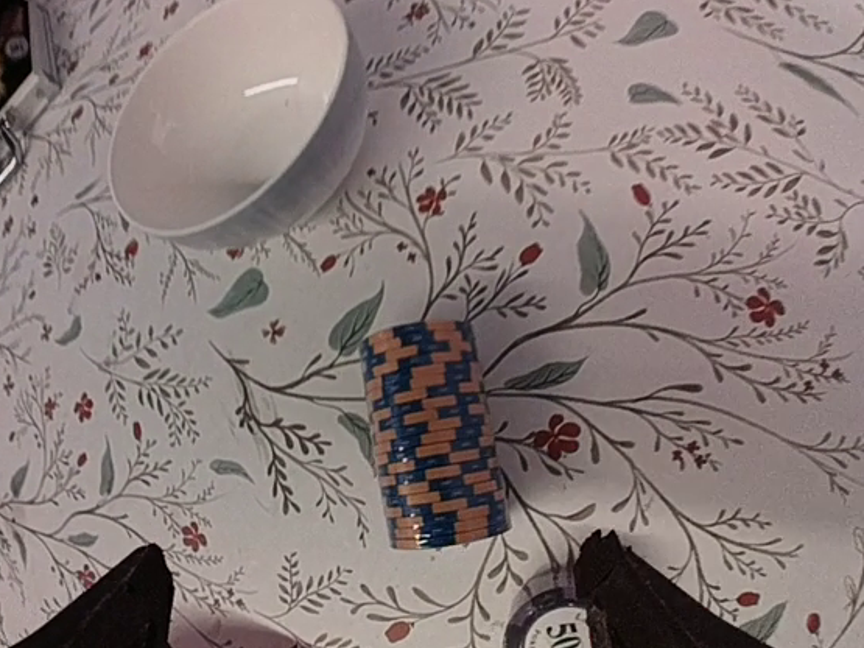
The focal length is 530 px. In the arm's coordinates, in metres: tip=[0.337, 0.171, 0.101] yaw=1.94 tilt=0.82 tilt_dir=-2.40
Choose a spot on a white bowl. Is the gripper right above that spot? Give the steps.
White bowl: pixel (242, 114)
Spot straight below the gripper: (445, 540)
Gap right in the picture ≈ -0.089 m
Gap up in the picture ≈ 0.185 m
Picture right, in the arm's axes = (cos(yaw), sin(yaw)) = (cos(1.94), sin(1.94)) = (-0.361, 0.933)
Picture up, in the arm's axes = (-sin(yaw), cos(yaw)) = (-0.933, -0.361)
Move = gap right × picture right + gap up × picture up = -0.089 × (-0.361, 0.933) + 0.185 × (-0.933, -0.361) = (-0.140, -0.150) m
Target = tip + move = (0.337, 0.171) + (-0.140, -0.150) = (0.197, 0.021) m
Distance to move = √((-0.140)² + (-0.150)²) = 0.205 m
Lined up (within 0.02 m)? 0.205 ≥ 0.02, so no
